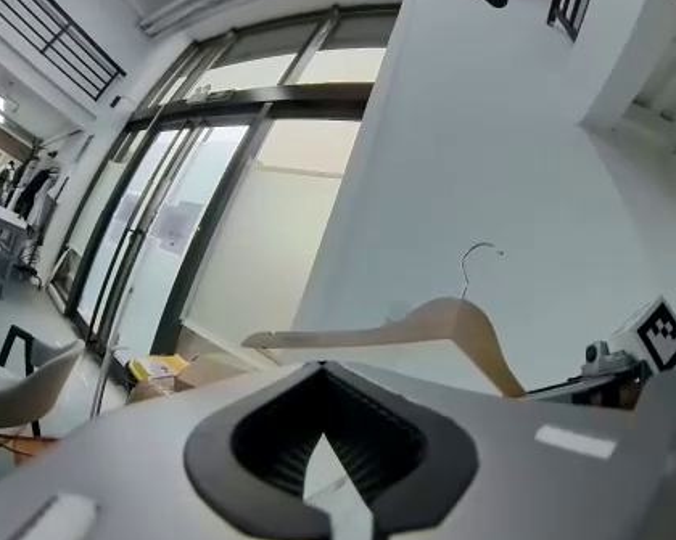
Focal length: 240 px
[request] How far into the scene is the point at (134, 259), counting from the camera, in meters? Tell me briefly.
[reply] The camera depth at the point at (134, 259) is 1.76 metres.
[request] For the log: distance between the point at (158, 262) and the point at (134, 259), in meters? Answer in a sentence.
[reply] The real-world distance between the point at (158, 262) and the point at (134, 259) is approximately 0.36 metres.
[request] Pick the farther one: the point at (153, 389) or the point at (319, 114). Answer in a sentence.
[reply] Of the point at (153, 389) and the point at (319, 114), the more remote from the camera is the point at (319, 114).
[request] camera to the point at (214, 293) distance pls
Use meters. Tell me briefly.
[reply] The camera depth at the point at (214, 293) is 1.51 metres.
